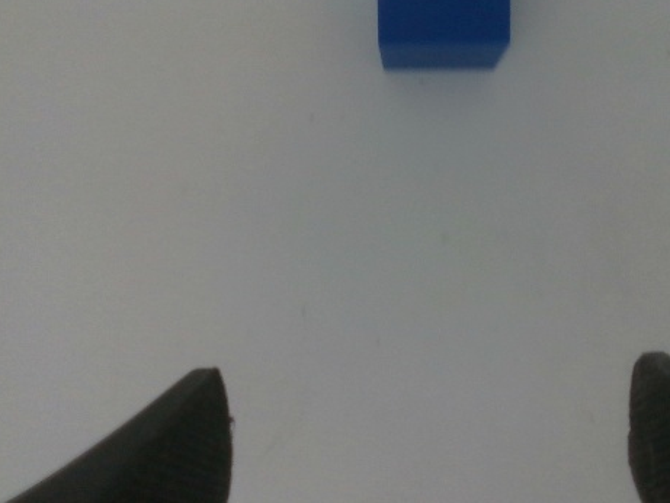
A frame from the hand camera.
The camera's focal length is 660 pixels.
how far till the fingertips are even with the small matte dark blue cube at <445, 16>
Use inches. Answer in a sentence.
To be level with the small matte dark blue cube at <445, 16>, the gripper must still advance 6.6 inches.
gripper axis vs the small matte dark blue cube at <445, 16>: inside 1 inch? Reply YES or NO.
NO
